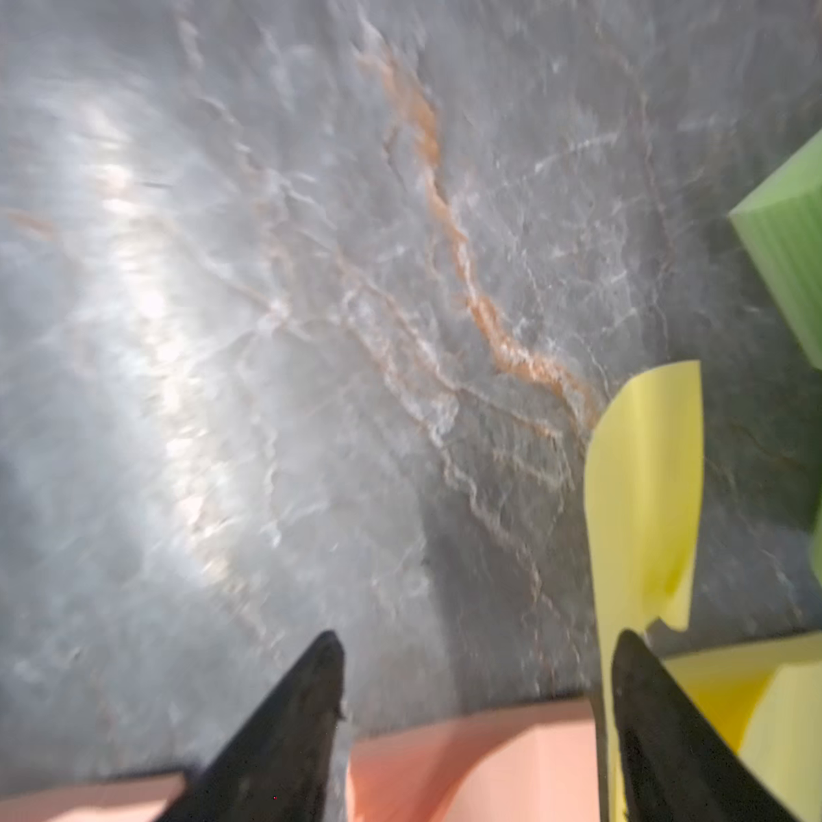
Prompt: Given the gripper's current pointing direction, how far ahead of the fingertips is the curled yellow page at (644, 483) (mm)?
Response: 48 millimetres.

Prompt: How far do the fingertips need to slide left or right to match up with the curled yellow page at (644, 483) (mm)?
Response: 49 millimetres to the right.

